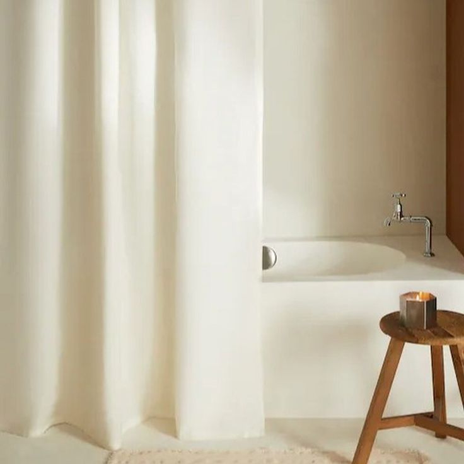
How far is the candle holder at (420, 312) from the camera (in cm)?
240.8
